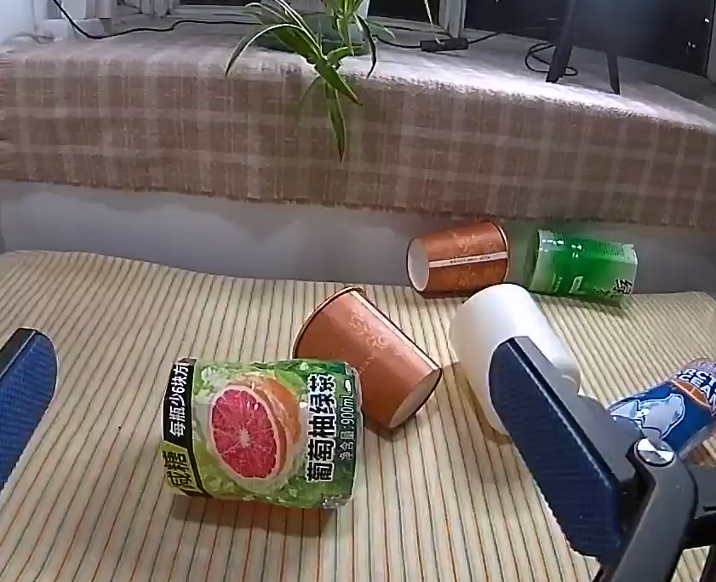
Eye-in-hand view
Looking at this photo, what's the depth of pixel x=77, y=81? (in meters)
approx. 0.412 meters
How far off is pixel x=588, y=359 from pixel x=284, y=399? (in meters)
approx. 0.308 meters
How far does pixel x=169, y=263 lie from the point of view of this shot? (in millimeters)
approx. 525 millimeters
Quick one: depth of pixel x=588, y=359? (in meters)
approx. 0.440 meters
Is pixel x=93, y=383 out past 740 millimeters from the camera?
no
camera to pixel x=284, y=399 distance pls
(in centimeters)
approx. 25.1 centimeters
